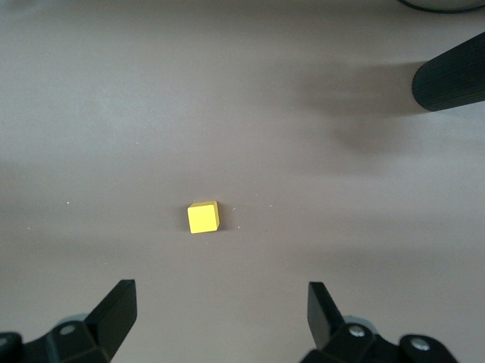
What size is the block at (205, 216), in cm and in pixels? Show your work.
Actual size ≈ 5.8 cm
Opposite edges: (188, 218), (219, 215)
Size in the image = √((219 - 188)² + (218 - 215)²) = 31 px
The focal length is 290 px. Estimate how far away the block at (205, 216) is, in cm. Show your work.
Depth = focal length × actual size / size in the image = 290 × 5.8 / 31 = 54.3 cm
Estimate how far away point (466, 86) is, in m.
0.39
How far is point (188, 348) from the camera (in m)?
0.63
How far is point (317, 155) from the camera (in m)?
0.57
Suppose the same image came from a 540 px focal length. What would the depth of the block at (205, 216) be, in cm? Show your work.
Depth = focal length × actual size / size in the image = 540 × 5.8 / 31 = 101.0 cm
